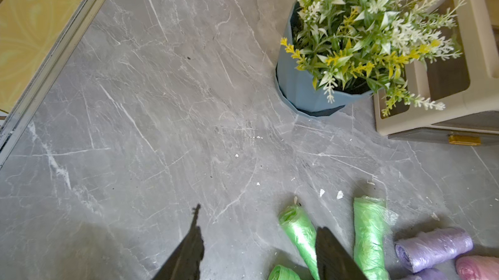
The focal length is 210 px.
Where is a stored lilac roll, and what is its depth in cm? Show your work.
Position in the image: (434, 247)
Edge pixels: (399, 259), (468, 234)
Size in pixels = √((468 - 399)² + (259 - 234)²) = 73 px
Real size ≈ 10.4 cm
Distance from the camera = focal length × real size / size in pixels = 210 × 10.4 / 73 = 29.9 cm
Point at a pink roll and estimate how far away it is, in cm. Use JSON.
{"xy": [486, 273], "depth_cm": 29.4}
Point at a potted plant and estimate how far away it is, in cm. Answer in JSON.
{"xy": [357, 31], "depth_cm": 19.3}
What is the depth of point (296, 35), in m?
0.23
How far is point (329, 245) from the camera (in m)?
0.08
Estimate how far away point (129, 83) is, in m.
0.31
